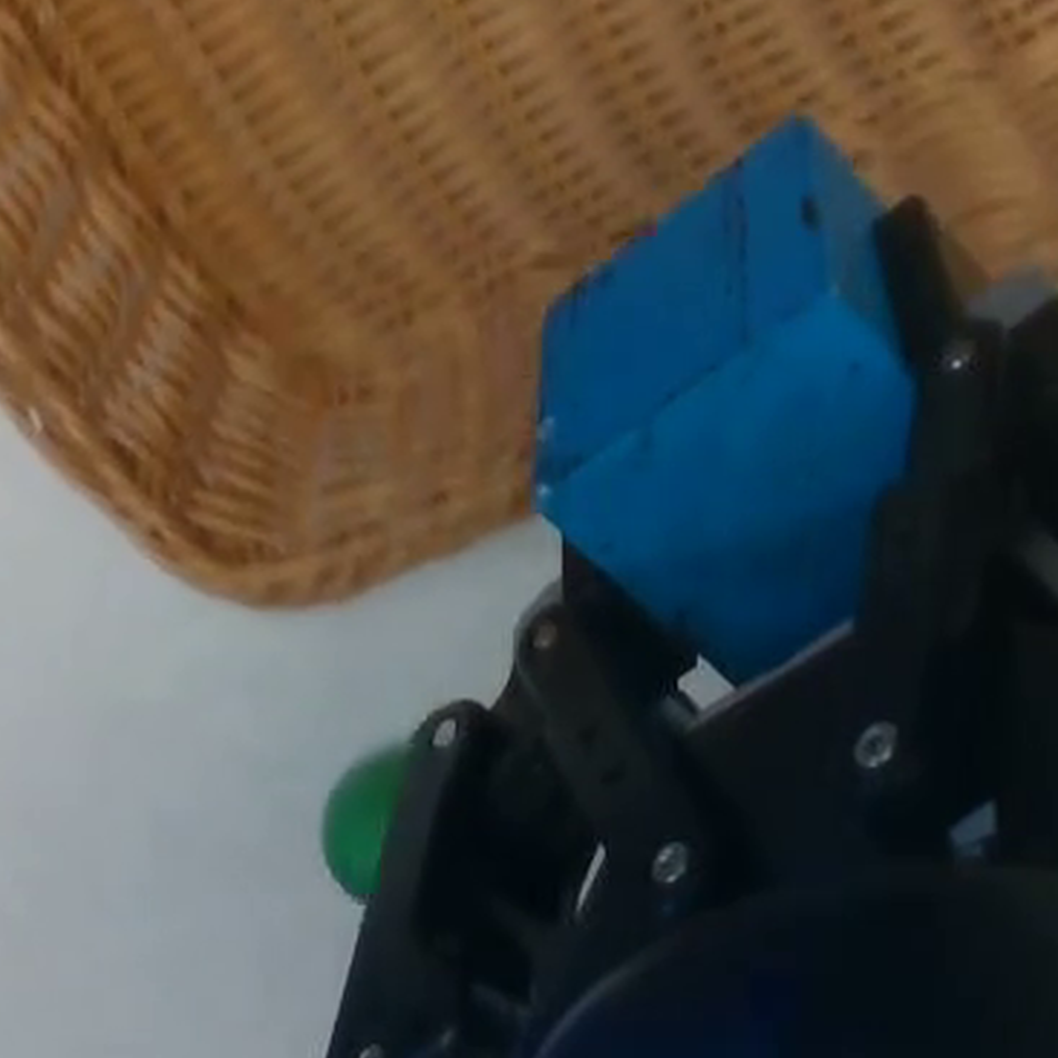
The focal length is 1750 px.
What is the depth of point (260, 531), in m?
0.40
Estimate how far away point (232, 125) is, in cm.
38.6
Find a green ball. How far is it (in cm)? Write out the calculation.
Position in the image: (356, 820)
Endpoints: (340, 884), (375, 753)
Size in pixels = √((375 - 340)² + (884 - 753)²) = 136 px
Real size ≈ 3.7 cm
Distance = focal length · real size / size in pixels = 1750 · 3.7 / 136 = 47.6 cm
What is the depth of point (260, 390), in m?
0.42
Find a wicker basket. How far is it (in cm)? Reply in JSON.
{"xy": [240, 185], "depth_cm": 39.4}
